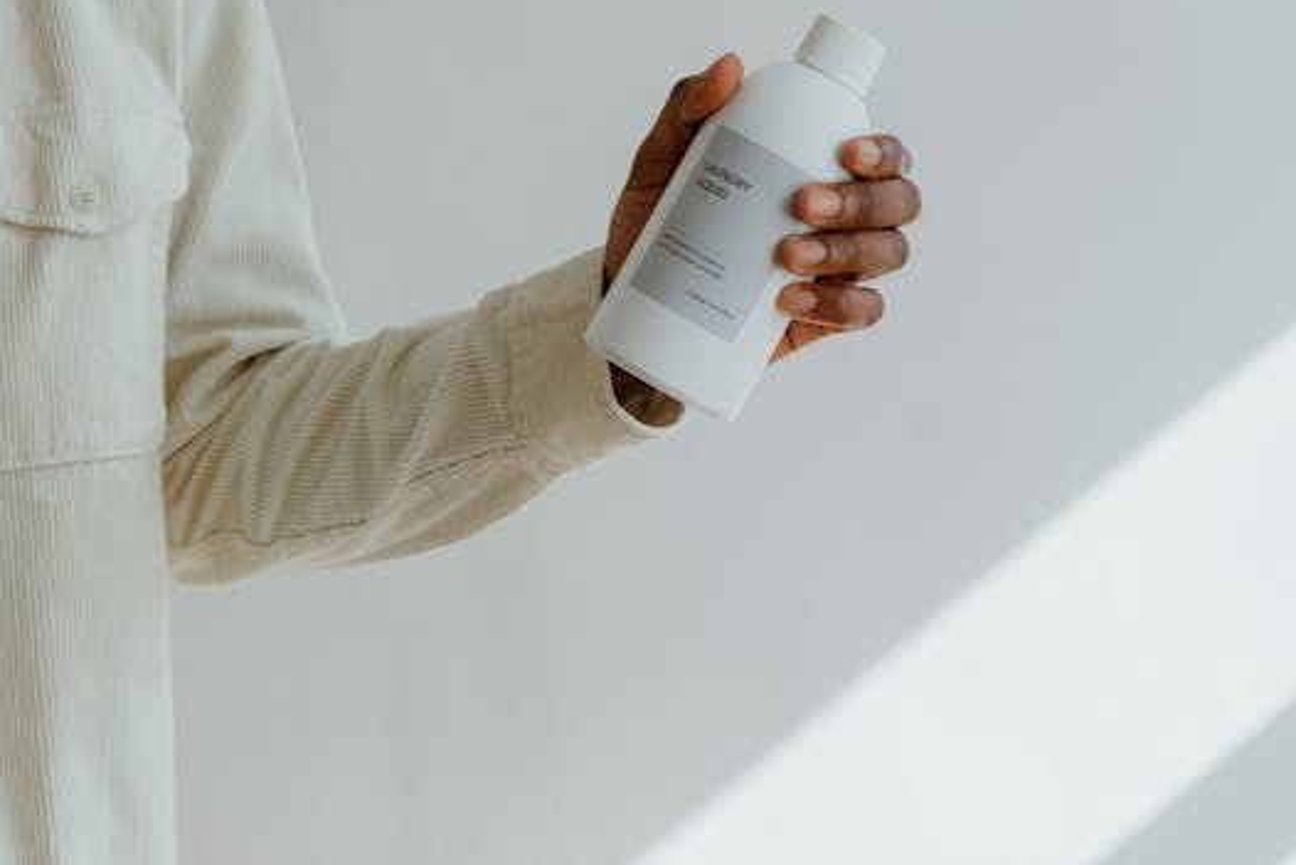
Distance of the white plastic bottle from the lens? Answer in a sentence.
Looking through the camera, the white plastic bottle is about 1.33 metres away.
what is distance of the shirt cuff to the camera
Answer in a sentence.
Looking through the camera, the shirt cuff is about 1.41 metres away.
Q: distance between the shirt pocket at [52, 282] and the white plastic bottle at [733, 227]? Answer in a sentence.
A string stretched from the shirt pocket at [52, 282] to the white plastic bottle at [733, 227] would measure 0.34 metres.
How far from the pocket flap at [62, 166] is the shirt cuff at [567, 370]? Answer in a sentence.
A straight line from the shirt cuff at [567, 370] to the pocket flap at [62, 166] would be 0.26 metres long.
